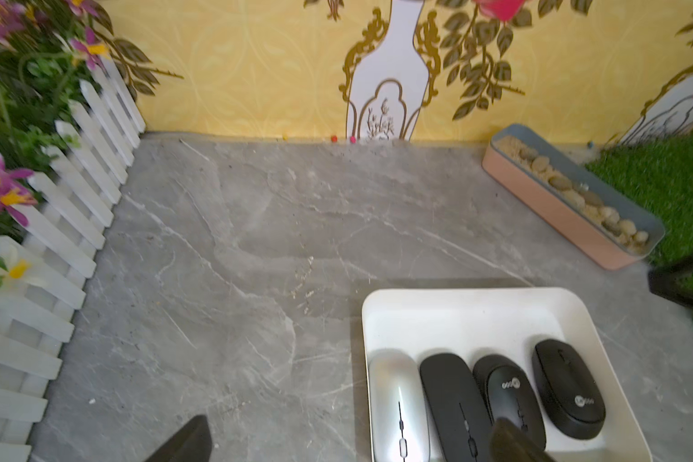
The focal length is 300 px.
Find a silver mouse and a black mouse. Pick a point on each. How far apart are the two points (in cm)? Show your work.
Silver mouse: pixel (399, 416), depth ≈ 30.0 cm
Black mouse: pixel (459, 412), depth ≈ 30.8 cm
Offset in the image plane ≈ 6.3 cm
Depth offset = 30.8 − 30.0 = 0.8 cm
Straight-line distance = √(offset in the image plane² + depth offset²) = √(6.3² + 0.8²) = 6.4 cm
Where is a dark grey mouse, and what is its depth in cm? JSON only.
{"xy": [568, 390], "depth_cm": 32.1}
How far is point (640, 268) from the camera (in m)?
0.435
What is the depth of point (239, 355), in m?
0.341
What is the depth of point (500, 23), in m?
0.429
